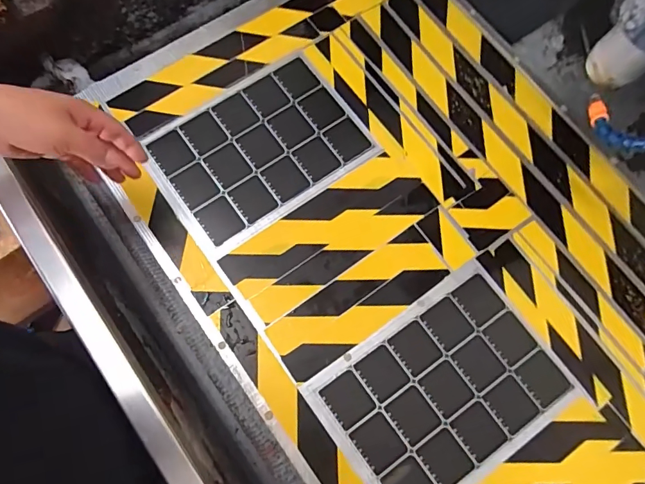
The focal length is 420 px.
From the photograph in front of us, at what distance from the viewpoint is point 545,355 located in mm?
558

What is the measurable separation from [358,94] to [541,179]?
276 mm

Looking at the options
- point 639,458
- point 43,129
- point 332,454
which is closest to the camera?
point 43,129

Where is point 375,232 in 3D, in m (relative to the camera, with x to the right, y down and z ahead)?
(0.064, -0.010, 0.570)

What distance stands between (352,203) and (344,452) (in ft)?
1.017

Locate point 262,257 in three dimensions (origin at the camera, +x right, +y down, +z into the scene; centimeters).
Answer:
(-7.9, 2.2, 53.4)

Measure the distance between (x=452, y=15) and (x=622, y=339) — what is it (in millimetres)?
512

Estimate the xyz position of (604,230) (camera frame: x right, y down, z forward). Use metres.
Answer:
(0.368, -0.011, 0.627)

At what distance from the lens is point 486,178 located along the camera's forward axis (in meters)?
0.624

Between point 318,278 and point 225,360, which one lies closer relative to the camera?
point 225,360

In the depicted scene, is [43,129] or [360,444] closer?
[43,129]

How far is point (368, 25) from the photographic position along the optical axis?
2.219 feet

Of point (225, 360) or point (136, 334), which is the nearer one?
point (225, 360)

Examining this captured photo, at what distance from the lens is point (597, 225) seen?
628mm

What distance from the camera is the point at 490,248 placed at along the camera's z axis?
0.589 metres

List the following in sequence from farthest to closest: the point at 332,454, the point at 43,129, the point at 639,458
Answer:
the point at 639,458 → the point at 332,454 → the point at 43,129

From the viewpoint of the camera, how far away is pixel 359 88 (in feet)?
2.075

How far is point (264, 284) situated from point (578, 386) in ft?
1.316

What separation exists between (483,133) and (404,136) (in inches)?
4.46

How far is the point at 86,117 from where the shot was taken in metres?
0.372

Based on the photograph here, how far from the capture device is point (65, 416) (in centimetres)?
37.8

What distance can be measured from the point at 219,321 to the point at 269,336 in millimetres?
64

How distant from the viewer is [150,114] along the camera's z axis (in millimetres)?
569
